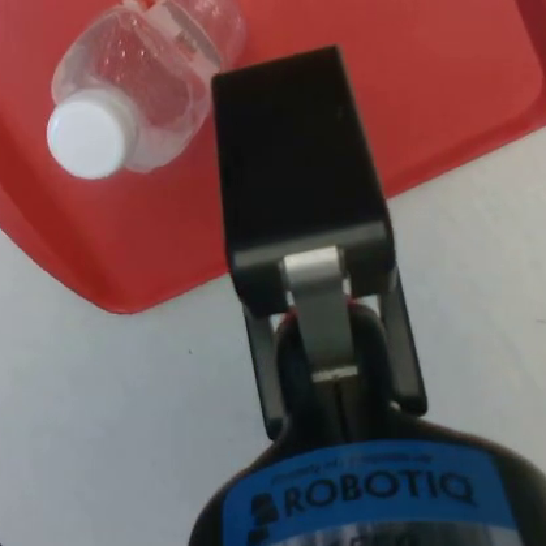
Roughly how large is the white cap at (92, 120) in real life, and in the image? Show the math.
Physical size ≈ 3.3 cm
Edge pixels: (92, 89), (92, 179)
Size in the image = 179 − 89 = 90 px
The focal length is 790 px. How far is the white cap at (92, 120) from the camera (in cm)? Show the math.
Distance = focal length × physical size ÷ size in the image = 790 × 3.3 ÷ 90 = 29.0 cm
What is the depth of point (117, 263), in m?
0.583
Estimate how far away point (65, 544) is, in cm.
74.9
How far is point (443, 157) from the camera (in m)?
0.503
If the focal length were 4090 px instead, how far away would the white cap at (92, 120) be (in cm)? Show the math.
Distance = focal length × physical size ÷ size in the image = 4090 × 3.3 ÷ 90 = 150.0 cm
